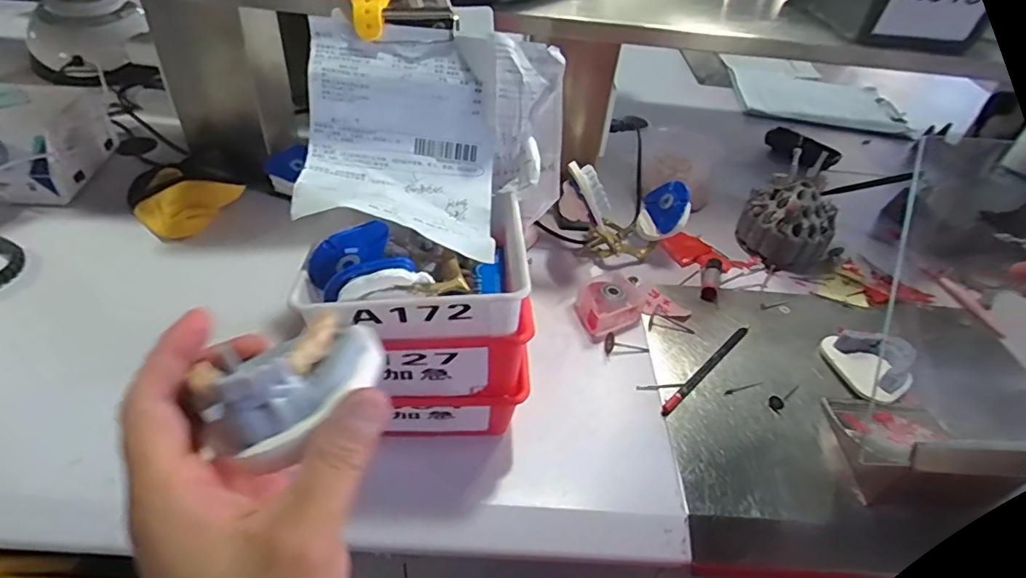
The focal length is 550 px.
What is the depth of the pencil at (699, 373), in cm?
52.5
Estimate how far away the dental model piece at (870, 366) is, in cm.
52.5
